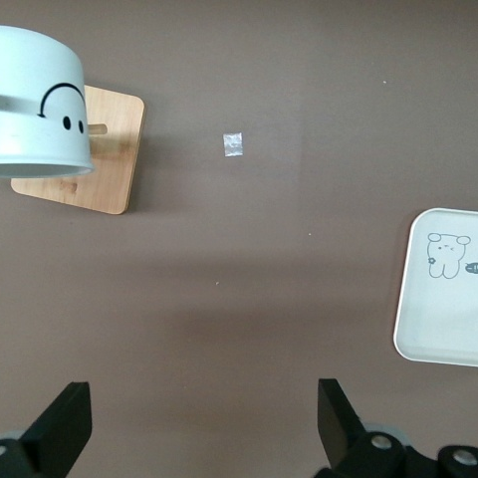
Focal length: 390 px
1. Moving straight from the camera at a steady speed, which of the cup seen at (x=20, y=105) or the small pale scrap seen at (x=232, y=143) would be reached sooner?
the cup
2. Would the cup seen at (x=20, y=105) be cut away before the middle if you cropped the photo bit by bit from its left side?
yes
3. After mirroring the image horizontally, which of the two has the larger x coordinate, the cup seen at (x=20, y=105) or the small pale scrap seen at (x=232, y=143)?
the cup
